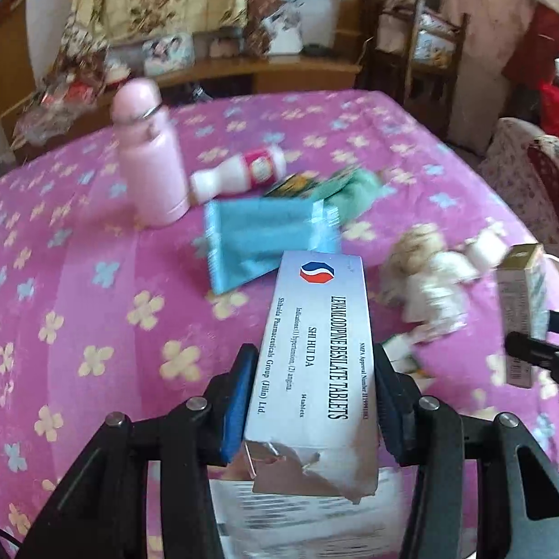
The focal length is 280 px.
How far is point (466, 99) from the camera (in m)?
1.238
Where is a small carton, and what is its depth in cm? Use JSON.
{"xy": [310, 434], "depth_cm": 7.6}
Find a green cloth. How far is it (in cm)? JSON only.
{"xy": [351, 189], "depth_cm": 29.7}
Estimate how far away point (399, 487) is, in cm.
14.9
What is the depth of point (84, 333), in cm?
21.0
